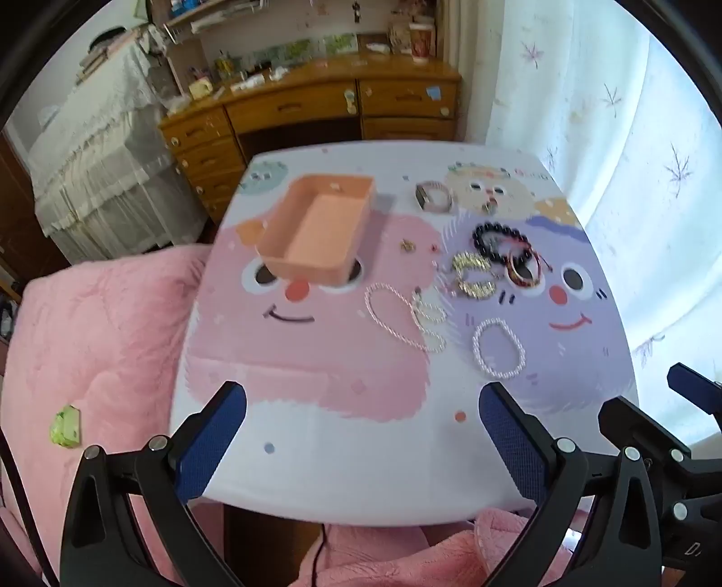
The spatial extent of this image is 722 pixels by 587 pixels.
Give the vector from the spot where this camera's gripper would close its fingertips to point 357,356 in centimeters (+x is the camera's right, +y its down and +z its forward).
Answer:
(-0.2, 2.3, 18.4)

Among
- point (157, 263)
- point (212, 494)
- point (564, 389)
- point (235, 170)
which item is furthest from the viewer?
point (235, 170)

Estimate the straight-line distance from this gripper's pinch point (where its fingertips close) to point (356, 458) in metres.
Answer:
0.181

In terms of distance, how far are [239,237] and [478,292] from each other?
37.6 centimetres

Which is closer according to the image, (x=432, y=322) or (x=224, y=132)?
(x=432, y=322)

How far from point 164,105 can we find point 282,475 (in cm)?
136.3

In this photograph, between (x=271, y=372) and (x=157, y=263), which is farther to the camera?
(x=157, y=263)

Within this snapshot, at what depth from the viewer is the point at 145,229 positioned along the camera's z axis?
1151mm

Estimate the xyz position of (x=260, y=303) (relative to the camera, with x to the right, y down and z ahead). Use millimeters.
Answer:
(-133, -4, 360)

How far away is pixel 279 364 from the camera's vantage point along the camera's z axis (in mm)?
318

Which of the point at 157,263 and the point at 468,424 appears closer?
the point at 468,424

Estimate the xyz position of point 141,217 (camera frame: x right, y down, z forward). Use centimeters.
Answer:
(-113.6, -46.1, 107.0)

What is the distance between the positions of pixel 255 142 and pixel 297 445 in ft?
3.641

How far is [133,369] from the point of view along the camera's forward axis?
18.45 inches

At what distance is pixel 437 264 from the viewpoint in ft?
1.186

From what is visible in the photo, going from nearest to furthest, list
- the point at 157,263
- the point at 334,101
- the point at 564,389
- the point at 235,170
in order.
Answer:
the point at 564,389 < the point at 157,263 < the point at 334,101 < the point at 235,170

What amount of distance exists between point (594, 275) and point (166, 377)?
847 millimetres

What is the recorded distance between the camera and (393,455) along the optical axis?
25.9 centimetres

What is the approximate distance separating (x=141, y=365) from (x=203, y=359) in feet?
1.070

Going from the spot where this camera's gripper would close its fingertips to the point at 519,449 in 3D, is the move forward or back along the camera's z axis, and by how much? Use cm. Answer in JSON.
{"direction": "back", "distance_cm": 5.7}

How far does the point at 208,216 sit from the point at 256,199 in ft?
3.707

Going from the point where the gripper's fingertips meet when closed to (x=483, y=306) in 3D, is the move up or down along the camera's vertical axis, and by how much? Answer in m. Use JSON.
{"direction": "up", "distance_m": 0.034}

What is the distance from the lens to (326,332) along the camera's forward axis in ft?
1.089

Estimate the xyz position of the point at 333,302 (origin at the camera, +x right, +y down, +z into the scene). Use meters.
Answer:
(-0.033, -0.005, 0.350)

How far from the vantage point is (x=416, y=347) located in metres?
0.313

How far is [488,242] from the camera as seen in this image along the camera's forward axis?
14.63 inches

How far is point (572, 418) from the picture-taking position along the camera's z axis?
0.245m
